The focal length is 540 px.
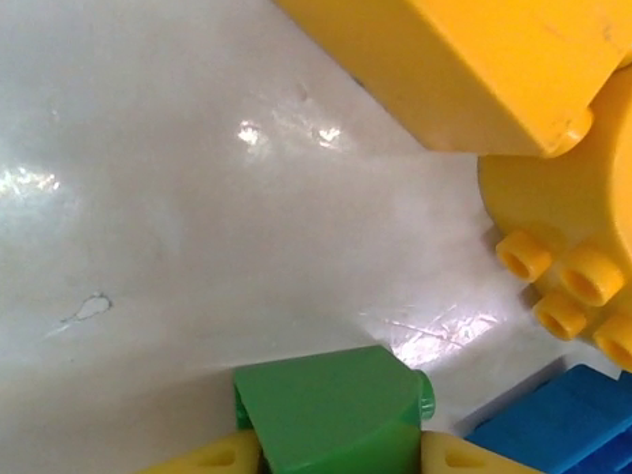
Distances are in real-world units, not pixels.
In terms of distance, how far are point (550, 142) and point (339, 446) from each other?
49 millimetres

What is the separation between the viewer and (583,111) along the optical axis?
68 millimetres

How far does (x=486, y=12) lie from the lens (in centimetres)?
6.1

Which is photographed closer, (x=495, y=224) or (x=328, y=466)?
(x=328, y=466)

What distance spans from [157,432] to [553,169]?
3.02 inches

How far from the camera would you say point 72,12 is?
77 millimetres

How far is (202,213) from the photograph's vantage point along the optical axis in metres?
0.087

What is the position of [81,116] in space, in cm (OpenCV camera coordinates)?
(-3.4, -1.7, 7.9)

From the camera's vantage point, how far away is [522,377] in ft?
0.365

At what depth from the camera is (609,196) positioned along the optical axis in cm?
7.2

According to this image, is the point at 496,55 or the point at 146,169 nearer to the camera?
the point at 496,55

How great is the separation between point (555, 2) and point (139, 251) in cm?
6.7

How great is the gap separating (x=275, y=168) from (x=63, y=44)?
3.5cm

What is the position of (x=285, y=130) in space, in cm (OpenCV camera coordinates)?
(-0.5, -1.7, 8.8)

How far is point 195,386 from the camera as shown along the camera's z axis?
0.091 metres

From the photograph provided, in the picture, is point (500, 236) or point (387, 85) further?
point (500, 236)

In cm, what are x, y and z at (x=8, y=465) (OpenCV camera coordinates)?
(-4.8, 3.6, 8.4)

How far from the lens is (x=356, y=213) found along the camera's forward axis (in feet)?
0.310

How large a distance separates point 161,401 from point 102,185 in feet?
0.120

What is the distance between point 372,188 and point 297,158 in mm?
14

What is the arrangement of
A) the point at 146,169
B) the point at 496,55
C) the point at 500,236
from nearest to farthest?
the point at 496,55 → the point at 146,169 → the point at 500,236

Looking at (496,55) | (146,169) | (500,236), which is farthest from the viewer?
(500,236)

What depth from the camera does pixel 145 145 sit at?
0.271 feet
